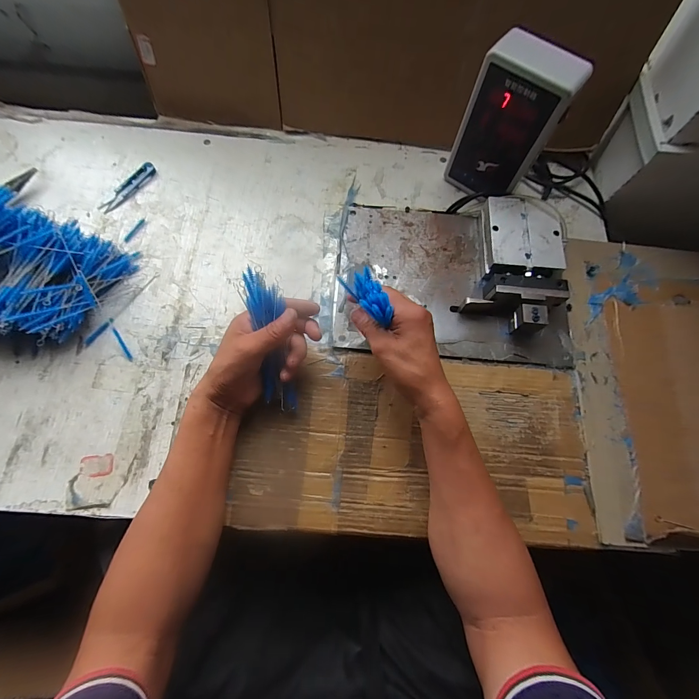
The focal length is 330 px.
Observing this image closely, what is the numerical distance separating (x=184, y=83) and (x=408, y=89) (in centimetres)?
36.2

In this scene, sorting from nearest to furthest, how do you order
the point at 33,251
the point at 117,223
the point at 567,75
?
the point at 567,75
the point at 33,251
the point at 117,223

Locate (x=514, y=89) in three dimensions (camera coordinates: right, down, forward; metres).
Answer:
(0.192, -0.303, 0.386)

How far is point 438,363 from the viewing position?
33.9 cm

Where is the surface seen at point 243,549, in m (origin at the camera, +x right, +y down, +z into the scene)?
(-0.151, 0.287, 0.476)

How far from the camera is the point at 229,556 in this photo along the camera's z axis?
465mm

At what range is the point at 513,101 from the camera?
397 mm

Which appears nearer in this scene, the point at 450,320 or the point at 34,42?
the point at 450,320

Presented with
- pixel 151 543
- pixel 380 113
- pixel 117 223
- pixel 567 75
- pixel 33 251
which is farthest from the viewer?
pixel 380 113

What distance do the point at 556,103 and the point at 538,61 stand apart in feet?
0.162

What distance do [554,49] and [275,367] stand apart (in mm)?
475

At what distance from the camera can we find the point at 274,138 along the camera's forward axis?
56.5 centimetres

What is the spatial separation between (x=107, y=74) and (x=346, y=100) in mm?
546

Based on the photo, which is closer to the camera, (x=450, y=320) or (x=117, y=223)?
(x=450, y=320)

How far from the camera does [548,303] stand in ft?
1.386

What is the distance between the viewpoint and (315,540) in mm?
505

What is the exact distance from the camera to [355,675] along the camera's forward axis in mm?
386

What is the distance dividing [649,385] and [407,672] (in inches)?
18.65

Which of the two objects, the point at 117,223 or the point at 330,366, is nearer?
the point at 330,366

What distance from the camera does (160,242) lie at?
487 millimetres

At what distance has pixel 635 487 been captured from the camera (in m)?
0.393

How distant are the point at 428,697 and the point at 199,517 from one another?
0.325 m

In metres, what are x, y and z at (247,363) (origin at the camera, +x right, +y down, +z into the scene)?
(-0.103, 0.014, 0.337)
